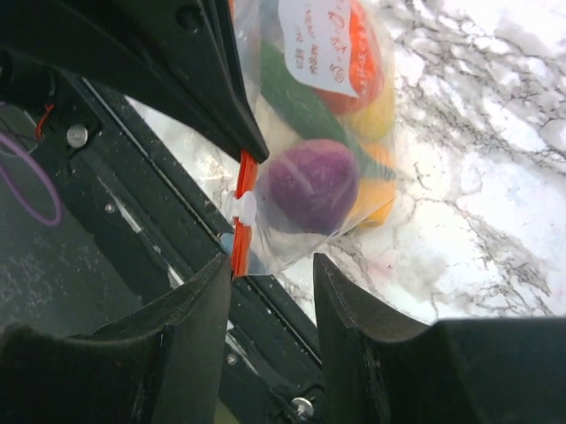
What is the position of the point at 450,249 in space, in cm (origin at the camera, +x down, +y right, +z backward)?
(3.7, 17.2, -35.9)

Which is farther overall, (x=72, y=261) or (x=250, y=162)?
(x=72, y=261)

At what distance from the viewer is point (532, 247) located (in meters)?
0.344

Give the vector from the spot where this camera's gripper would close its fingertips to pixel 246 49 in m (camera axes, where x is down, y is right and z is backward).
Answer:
(-0.105, -0.014, -0.032)

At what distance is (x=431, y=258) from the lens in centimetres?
36.4

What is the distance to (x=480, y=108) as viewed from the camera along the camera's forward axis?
34.9 cm

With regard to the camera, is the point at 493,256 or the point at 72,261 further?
the point at 72,261

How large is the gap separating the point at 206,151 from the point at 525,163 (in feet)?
1.116

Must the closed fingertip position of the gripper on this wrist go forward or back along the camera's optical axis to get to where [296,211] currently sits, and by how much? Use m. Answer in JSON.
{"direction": "forward", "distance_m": 0.050}

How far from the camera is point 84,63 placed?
0.099 m

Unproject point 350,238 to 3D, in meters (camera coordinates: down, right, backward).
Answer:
(0.026, 0.071, -0.379)

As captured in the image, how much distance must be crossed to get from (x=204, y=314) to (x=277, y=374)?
0.346 metres

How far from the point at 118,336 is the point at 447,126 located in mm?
371

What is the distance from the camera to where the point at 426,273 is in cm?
36.5

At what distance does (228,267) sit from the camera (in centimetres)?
13.4

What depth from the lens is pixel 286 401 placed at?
39.9 cm

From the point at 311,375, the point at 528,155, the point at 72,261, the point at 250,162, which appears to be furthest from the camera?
the point at 72,261

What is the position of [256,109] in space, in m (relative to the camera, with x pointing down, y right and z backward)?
(-0.055, -0.015, -0.182)

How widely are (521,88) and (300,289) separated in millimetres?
307

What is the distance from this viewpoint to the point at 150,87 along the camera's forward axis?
115mm

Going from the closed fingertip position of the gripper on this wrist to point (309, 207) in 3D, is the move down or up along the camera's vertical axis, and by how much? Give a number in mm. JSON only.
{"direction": "up", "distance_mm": 24}

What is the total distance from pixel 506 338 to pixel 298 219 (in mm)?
168

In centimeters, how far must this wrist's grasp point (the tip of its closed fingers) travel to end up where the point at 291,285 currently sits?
25.4

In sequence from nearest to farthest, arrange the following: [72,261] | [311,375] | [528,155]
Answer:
[528,155], [311,375], [72,261]

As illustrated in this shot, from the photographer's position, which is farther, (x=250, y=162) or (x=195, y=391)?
(x=250, y=162)

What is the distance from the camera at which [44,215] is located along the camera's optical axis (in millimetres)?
454

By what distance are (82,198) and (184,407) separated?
1.445ft
